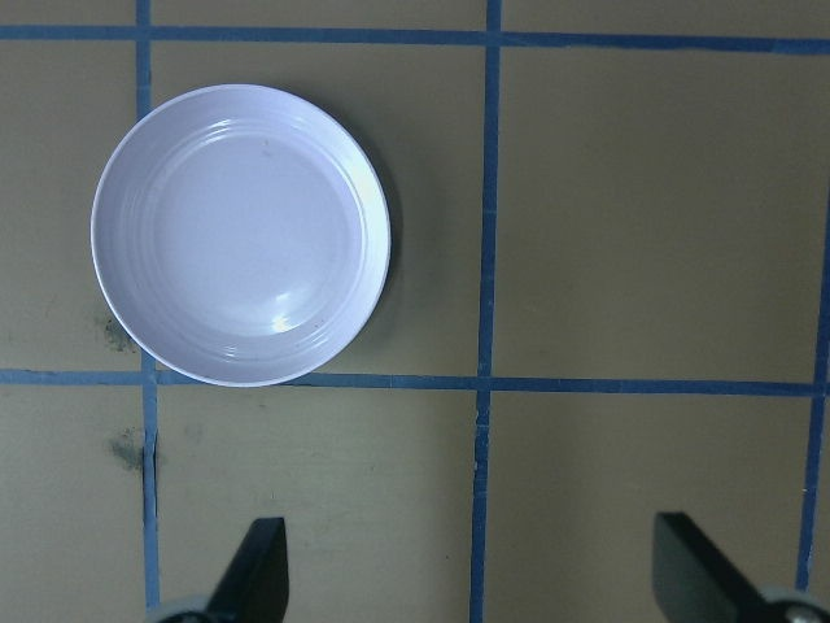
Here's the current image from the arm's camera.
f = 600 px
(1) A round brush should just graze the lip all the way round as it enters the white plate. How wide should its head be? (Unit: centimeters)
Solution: About 18.9 centimeters.
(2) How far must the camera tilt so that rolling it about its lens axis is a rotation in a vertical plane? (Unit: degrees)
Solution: About 85°.
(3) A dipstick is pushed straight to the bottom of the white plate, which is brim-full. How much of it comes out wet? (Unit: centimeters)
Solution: About 2.4 centimeters.
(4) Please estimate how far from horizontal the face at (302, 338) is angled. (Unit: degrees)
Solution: About 28°.
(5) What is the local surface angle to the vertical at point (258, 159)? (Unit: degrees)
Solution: About 86°.
